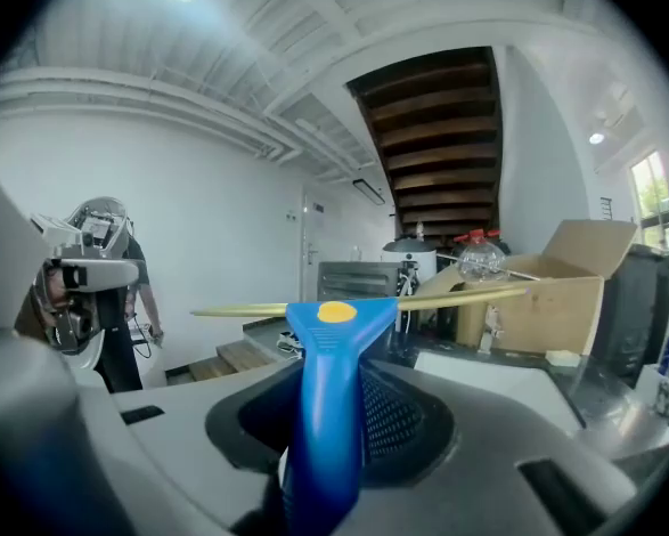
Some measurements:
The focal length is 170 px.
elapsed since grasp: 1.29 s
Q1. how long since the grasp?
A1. It's been 1.29 s since the grasp.

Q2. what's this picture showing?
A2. A wide-angle wrist view of a blue squeegee-like tool with a yellowish blade in front of a counter with a sink and an open cardboard box, with stairs overhead and a person by a white robot on the left.

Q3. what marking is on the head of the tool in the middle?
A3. a yellow oval

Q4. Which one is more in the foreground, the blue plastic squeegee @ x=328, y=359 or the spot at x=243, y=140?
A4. the blue plastic squeegee @ x=328, y=359

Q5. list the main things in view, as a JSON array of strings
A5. ["blue squeegee-like tool", "cardboard box", "wooden stairs", "person", "white robot", "sink", "countertop", "clear plastic bottle", "door", "ceiling pipes", "window"]

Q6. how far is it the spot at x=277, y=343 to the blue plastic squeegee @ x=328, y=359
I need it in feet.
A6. around 5.7 feet

